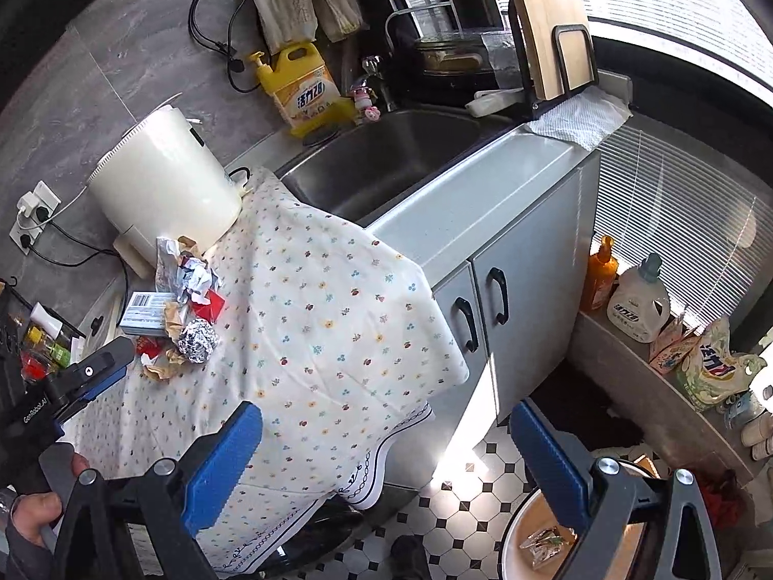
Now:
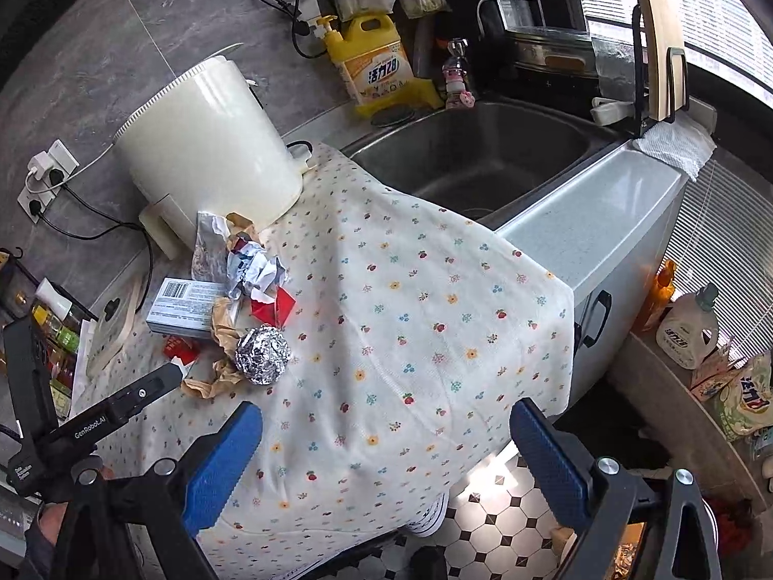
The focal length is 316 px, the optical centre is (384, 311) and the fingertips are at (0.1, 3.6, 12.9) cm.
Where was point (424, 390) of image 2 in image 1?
[294, 354]
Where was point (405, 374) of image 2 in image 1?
[283, 343]
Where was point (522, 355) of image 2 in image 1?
[375, 324]
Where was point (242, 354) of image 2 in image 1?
[181, 340]
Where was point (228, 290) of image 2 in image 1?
[177, 297]
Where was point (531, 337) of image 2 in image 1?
[381, 309]
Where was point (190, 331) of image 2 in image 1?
[152, 331]
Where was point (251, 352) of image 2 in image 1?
[186, 337]
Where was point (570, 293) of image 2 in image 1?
[418, 270]
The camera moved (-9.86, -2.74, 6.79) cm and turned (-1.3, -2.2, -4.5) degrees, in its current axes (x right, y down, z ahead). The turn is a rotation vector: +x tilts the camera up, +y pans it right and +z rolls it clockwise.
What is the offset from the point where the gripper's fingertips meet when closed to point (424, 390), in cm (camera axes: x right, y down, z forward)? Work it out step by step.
Match in image 1: (294, 354)
Lens distortion: small
With the camera's turn undone = (294, 354) rotated by (1.3, 2.2, 4.5) degrees = (304, 340)
Disparity in x = 304 - 424 = -120 px
Pixels from centre = 304 - 384 = -80 px
Depth = (focal length * move right - pixels from centre * move ahead) / disparity = (316 * (-9.86) - (-80) * 6.79) / (-120) = (-3115.76 - (-543.2)) / (-120) = -2572.56 / (-120) = 21.4 cm
Right of the camera ≈ 2.8 cm
Down from the camera ≈ 5.6 cm
Offset = (right, down, depth) - fingertips = (2.8, 5.6, 21.4) - (0.1, 3.6, 12.9) = (2.7, 2.0, 8.5) cm
Between the fingers? no
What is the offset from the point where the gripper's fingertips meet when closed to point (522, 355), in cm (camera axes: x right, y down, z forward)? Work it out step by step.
Match in image 1: (375, 324)
Lens distortion: too large to triangulate
Depth by eye ≈ 21.3 cm
Right of the camera ≈ 10.1 cm
Down from the camera ≈ 3.3 cm
Offset = (right, down, depth) - fingertips = (10.1, 3.3, 21.3) - (0.1, 3.6, 12.9) = (10.0, -0.3, 8.4) cm
Between the fingers? no
